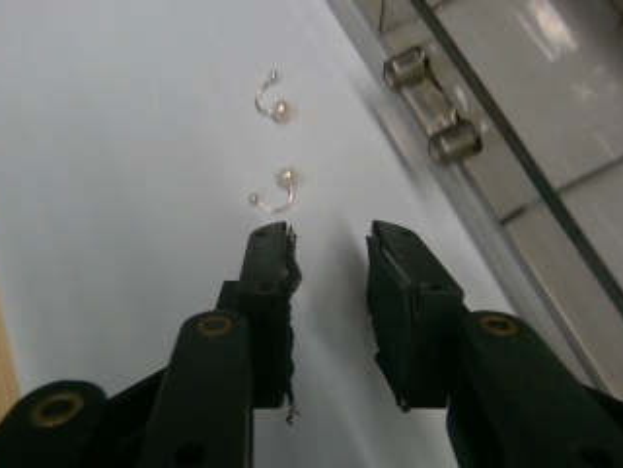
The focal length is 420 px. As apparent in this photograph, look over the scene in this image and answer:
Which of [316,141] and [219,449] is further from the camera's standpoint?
[316,141]

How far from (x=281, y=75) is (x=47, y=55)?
3.30 inches

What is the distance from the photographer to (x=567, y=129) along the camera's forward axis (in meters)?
0.129

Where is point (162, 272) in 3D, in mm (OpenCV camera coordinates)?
(-45, 11, 126)

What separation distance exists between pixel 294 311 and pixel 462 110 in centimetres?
7.1

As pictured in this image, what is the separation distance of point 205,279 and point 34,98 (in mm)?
89

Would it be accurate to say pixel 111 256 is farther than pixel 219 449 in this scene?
Yes

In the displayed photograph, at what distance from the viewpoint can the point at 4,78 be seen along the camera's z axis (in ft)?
0.468

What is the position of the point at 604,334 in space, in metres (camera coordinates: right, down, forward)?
(0.079, 0.027, 0.117)

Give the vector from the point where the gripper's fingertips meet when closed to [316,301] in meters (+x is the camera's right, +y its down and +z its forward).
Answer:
(-0.003, 0.013, 0.010)

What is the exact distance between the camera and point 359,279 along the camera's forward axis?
12.3 cm

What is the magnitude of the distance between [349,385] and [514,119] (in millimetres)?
93

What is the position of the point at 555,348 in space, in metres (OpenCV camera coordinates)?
(0.066, 0.031, 0.117)

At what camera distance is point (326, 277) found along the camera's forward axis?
0.406 feet

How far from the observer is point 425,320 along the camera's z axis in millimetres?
71

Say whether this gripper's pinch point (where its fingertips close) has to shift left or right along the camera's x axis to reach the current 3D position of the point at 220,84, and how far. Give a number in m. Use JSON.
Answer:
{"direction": "left", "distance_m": 0.034}

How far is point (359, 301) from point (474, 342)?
2.26 inches

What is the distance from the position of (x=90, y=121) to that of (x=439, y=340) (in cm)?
12.8

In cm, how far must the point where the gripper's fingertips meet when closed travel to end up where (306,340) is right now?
2.5

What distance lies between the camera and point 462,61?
0.444 ft

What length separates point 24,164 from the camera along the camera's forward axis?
0.135 m

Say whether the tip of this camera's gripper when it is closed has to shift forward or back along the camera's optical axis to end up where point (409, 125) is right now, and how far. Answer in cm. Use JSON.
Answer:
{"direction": "forward", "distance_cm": 2.0}

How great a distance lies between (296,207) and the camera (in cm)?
12.8

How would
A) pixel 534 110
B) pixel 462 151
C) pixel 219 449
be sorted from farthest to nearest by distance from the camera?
pixel 534 110 → pixel 462 151 → pixel 219 449

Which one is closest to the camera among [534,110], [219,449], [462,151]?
[219,449]

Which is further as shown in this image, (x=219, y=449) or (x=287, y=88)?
(x=287, y=88)

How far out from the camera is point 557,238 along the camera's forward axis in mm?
122
